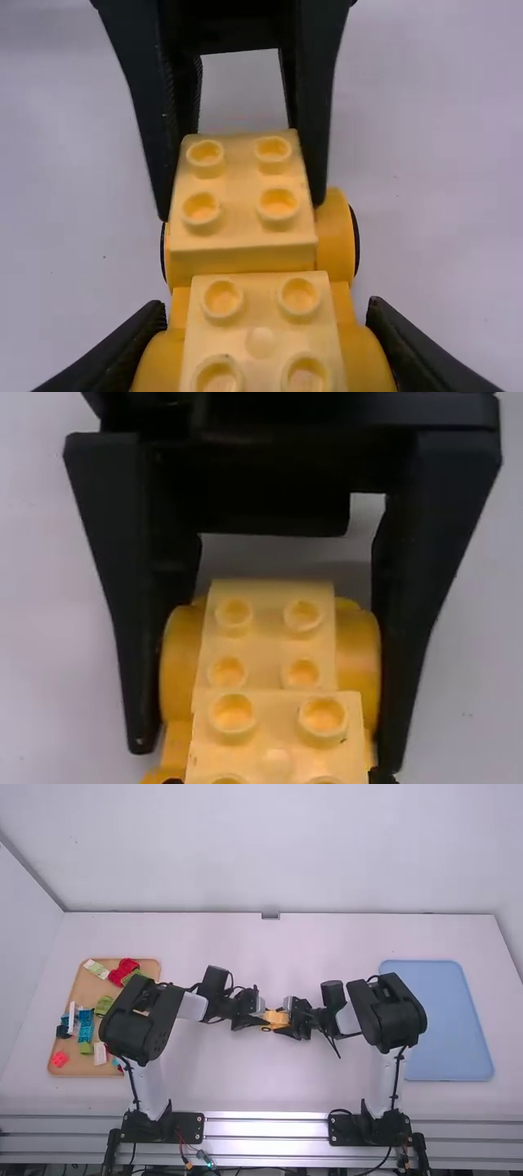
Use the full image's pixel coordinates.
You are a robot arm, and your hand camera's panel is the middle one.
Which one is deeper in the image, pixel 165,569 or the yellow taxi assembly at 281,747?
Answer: pixel 165,569
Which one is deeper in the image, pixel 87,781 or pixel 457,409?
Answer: pixel 87,781
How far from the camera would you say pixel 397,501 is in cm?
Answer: roughly 12.2 cm
